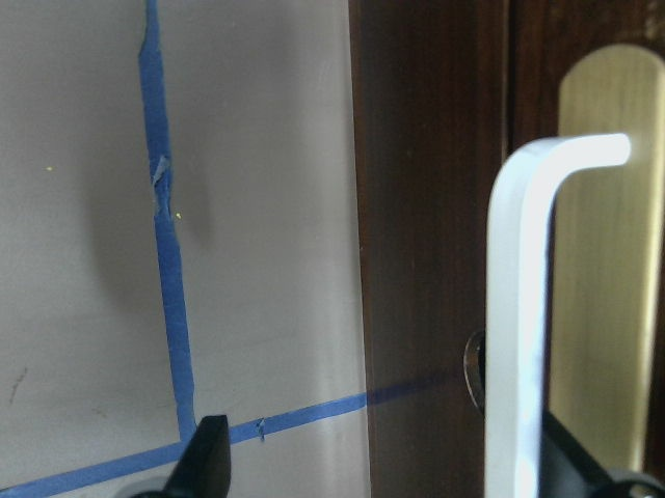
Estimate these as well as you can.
> Please determine whether pixel (429, 105) is closer to the camera than pixel (319, 351).
1. No
2. Yes
2
> What's the depth to pixel (237, 441)?
1. 58.4 inches
2. 10.9 inches
3. 33.4 inches
4. 19.1 inches
2
> I'm checking: pixel (260, 188) further than 5 inches from the camera?
1. Yes
2. No
1
> Give me the depth of pixel (11, 35).
1. 5.3 inches
2. 7.8 inches
2
> I need to know which of pixel (606, 294) and pixel (191, 268) is farther from the camera.
1. pixel (606, 294)
2. pixel (191, 268)
2
> I'd like to know the distance between pixel (606, 294) and pixel (429, 105).
1. 4.2 inches
2. 10.5 inches
3. 6.6 inches
1
